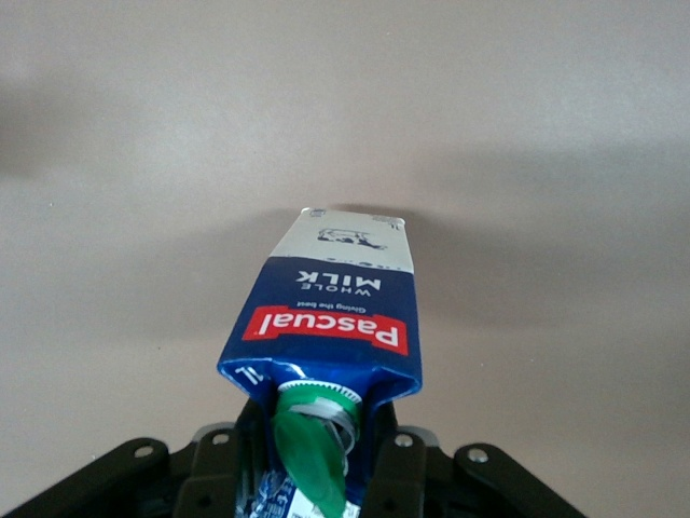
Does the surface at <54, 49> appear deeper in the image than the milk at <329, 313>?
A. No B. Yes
B.
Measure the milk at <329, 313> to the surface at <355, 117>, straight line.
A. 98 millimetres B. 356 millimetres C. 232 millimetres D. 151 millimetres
C.
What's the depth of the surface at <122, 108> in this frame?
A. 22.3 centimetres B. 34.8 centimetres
B.
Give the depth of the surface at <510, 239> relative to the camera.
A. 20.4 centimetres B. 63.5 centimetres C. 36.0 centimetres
C.
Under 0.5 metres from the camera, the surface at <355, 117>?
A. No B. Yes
B.
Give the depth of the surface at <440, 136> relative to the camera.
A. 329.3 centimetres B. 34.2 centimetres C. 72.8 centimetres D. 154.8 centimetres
B.
